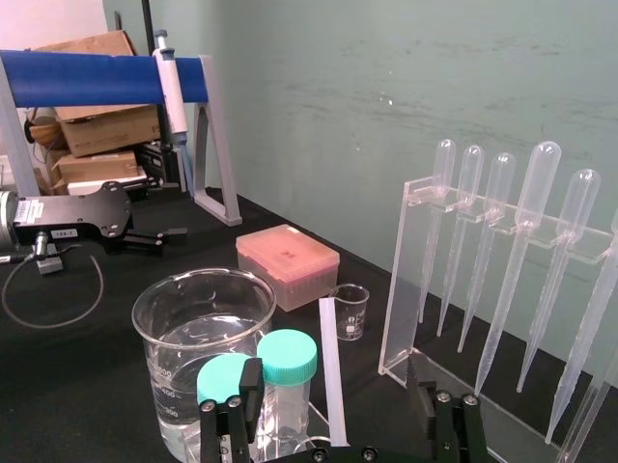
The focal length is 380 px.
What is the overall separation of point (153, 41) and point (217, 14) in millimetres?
328

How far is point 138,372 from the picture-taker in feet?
1.162

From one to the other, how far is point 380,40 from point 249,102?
554 millimetres

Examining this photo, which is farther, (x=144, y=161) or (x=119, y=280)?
(x=144, y=161)

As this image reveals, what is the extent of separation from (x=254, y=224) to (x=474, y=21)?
0.498m

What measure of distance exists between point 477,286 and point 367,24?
0.698 m

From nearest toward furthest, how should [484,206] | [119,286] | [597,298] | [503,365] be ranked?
1. [597,298]
2. [484,206]
3. [503,365]
4. [119,286]

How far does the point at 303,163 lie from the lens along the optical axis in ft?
3.482

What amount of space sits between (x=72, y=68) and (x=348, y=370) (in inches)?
20.24

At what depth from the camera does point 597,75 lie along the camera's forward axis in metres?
0.511

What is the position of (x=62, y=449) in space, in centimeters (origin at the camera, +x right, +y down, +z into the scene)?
(-18.9, 16.1, 28.4)

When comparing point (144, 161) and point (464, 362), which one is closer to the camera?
point (464, 362)

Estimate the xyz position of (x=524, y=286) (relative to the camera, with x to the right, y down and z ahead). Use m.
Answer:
(0.365, 0.085, 0.651)

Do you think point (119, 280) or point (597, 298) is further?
point (119, 280)

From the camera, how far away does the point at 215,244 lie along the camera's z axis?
0.603 meters

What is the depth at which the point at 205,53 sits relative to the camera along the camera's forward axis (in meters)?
1.358

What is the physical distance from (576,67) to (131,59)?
63.0cm

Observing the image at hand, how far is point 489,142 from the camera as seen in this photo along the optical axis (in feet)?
2.116

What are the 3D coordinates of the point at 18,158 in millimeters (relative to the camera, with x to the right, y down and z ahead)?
(-368, -99, 471)

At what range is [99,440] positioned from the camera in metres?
0.291

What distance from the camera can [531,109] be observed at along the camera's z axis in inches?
22.87

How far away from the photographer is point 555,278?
8.87 inches

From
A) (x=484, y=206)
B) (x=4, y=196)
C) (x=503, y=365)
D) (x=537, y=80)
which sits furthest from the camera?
(x=537, y=80)
